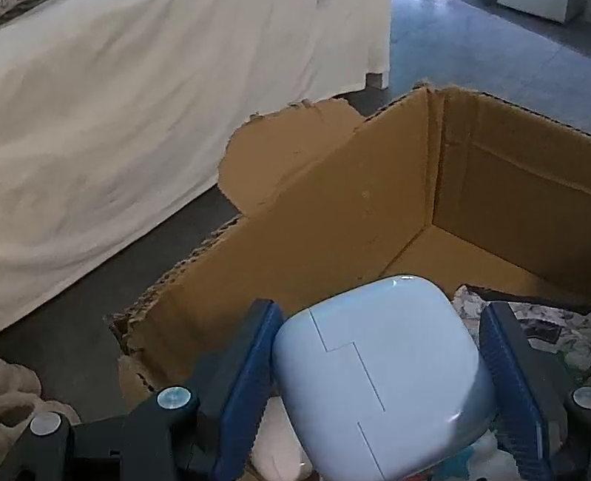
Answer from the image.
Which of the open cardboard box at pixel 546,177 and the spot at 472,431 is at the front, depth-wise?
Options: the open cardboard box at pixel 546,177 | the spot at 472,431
the spot at 472,431
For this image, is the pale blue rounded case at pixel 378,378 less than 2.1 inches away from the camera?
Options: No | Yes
No
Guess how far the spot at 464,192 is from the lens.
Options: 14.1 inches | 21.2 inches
14.1 inches
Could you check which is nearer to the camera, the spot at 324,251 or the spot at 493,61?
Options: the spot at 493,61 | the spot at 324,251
the spot at 324,251
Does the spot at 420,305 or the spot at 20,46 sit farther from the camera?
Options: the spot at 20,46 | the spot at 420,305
the spot at 20,46
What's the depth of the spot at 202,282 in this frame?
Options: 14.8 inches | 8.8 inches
8.8 inches
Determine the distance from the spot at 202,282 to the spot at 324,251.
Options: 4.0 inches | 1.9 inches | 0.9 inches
4.0 inches
